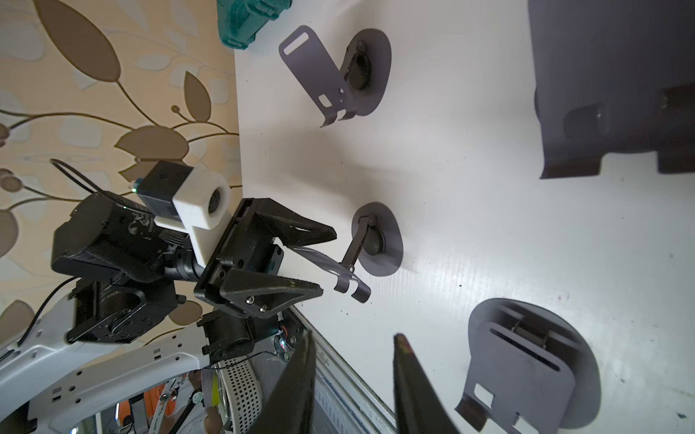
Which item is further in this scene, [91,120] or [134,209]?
[91,120]

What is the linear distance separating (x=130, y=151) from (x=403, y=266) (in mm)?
685

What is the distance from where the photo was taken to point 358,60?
0.855 feet

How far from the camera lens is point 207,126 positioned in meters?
0.655

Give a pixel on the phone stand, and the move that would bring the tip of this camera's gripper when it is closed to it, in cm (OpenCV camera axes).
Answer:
(377, 244), offset (2.8, -1.7, 18.2)

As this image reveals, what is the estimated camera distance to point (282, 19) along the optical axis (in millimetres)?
394

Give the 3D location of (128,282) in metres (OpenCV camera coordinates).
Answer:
(-0.231, 0.067, 0.250)

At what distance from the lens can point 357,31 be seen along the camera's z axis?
10.65 inches

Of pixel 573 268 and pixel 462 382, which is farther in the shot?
pixel 462 382

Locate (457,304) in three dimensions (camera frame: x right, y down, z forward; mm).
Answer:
(94, 77, 219)

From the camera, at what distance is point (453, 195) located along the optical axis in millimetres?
210

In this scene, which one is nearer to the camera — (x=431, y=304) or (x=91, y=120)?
(x=431, y=304)

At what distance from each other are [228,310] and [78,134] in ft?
1.930

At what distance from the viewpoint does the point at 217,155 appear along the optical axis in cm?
68.6

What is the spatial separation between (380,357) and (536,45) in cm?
31.2

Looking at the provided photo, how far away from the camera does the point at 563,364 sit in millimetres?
153

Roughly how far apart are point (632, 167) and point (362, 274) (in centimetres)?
24.7

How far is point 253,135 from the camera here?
1.870 feet
